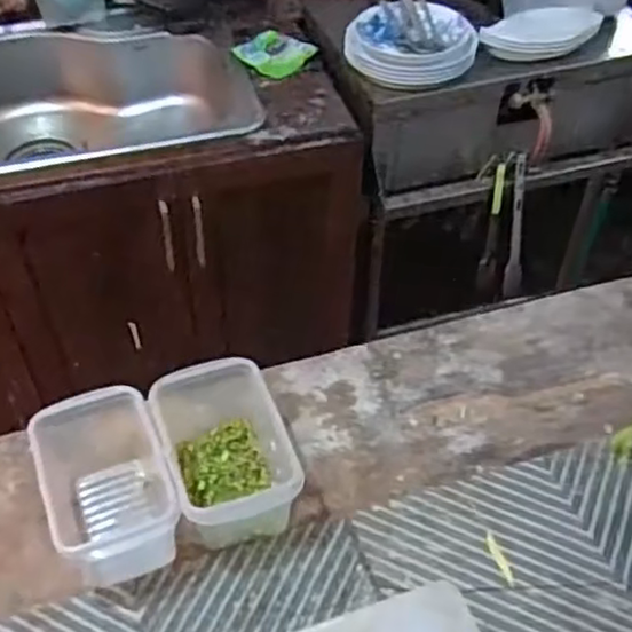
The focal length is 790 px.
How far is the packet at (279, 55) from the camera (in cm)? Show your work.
Edges: (236, 45), (302, 69)
Real size ≈ 13.3 cm
Apparent size = √((302 - 236)² + (69 - 45)²) = 70 px
Depth = focal length · real size / apparent size = 790 · 13.3 / 70 = 150.1 cm
